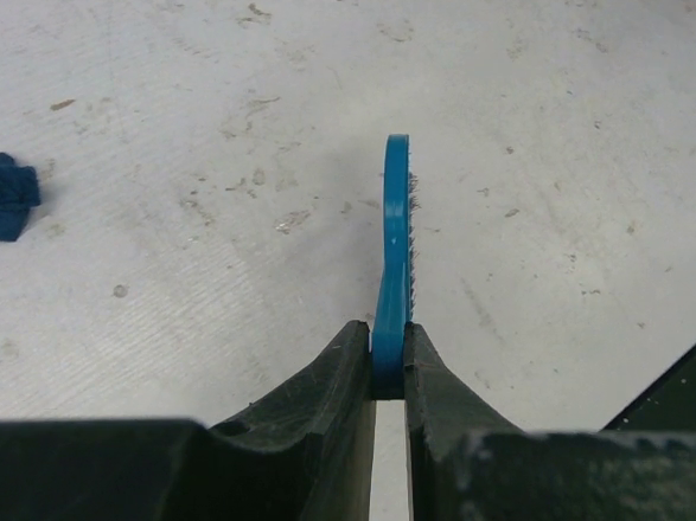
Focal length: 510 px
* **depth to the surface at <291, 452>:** 5.6 cm
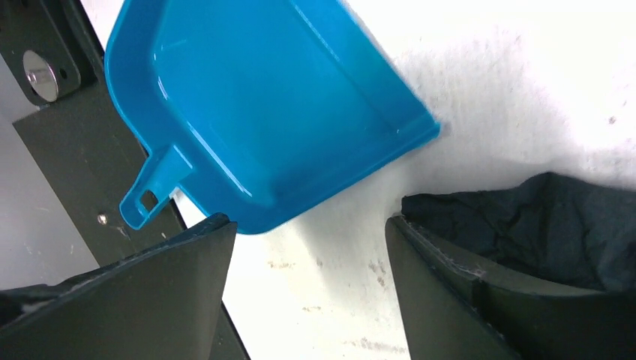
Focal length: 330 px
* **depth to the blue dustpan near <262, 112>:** 15.2 cm
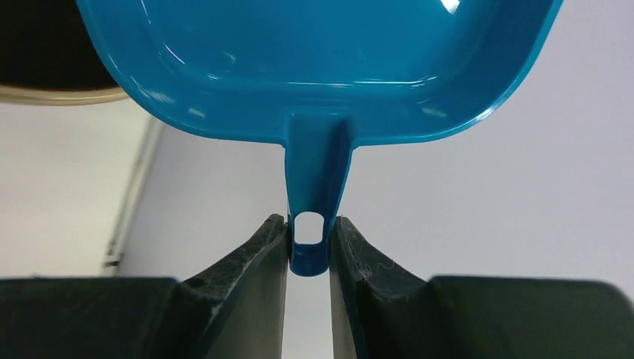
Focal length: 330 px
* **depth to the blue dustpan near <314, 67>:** 11.0 cm
